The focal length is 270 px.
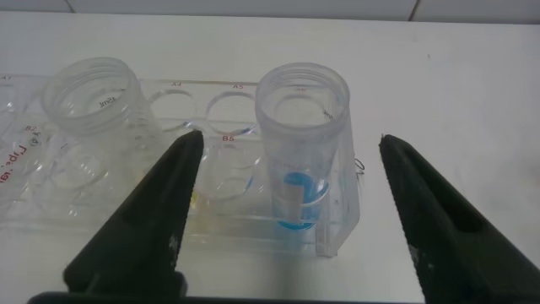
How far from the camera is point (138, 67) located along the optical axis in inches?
10.89

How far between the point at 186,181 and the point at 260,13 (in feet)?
0.898

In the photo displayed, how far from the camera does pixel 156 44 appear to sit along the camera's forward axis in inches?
11.64

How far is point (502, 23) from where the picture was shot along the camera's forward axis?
0.983ft

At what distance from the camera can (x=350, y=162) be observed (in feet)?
0.701

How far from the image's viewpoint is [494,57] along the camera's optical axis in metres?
0.272

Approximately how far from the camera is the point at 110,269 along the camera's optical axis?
0.207 ft

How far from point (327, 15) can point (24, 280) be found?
0.353 meters

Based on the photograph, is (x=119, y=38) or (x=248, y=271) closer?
(x=248, y=271)

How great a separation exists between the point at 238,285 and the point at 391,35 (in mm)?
287

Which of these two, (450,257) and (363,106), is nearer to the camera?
(450,257)

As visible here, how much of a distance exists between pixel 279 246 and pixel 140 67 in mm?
225

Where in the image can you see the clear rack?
[211, 182]

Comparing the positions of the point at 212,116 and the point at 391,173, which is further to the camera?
the point at 212,116

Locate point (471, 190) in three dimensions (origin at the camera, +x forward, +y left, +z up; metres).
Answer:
(0.199, -0.149, -0.026)

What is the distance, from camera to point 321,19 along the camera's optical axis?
0.311 m

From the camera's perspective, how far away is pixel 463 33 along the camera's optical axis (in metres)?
0.293

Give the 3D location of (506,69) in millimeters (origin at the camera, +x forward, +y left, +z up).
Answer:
(263, -231, 83)
